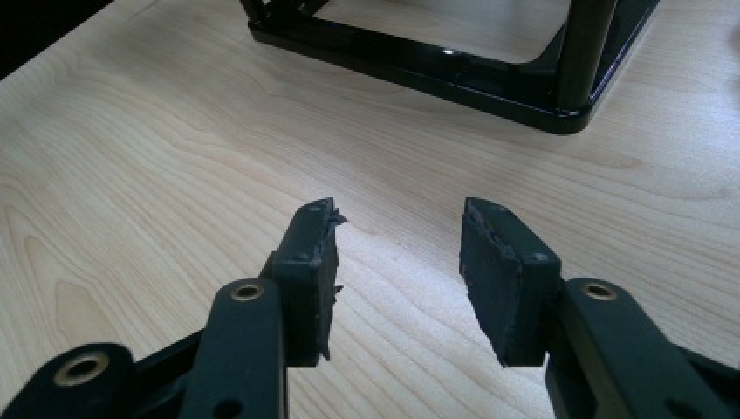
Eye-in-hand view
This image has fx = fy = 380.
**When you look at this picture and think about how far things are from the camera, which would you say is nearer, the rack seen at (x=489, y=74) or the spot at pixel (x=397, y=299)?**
The spot at pixel (x=397, y=299).

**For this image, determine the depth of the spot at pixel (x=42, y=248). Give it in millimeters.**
246 mm.

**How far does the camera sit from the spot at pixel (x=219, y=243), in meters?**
0.212 m.

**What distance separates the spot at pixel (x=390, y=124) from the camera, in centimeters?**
22.8 cm.

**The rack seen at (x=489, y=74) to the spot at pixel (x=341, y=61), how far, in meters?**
0.107 m.

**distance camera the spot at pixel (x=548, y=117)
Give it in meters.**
0.191 m.

